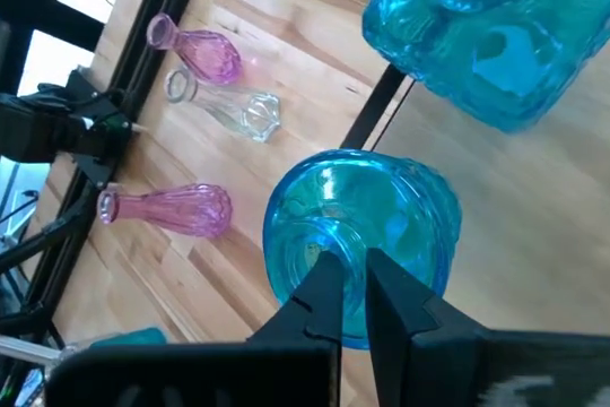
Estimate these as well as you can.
If a sonar at the camera pinged, whose echo would come back last, the pink ribbed vase at (188,209) or the blue vase at (406,216)? Answer: the pink ribbed vase
If a strip of tape covers one side edge of the picture far enough to hide the pink ribbed vase at (188,209) but not the blue vase at (406,216), which edge is it on: left or right? Answer: left
With only the camera's flash as light, would the pink ribbed vase at (188,209) receive more flash light than the blue vase at (406,216)? Answer: no
Sorting detections by x ascending, would the pink ribbed vase at (188,209) come after or before an object sitting exactly at the image centre? Answer: before
What sign is the blue vase at (406,216)'s horizontal offset from centre if leftward counts as positive, positive or negative? Answer: negative
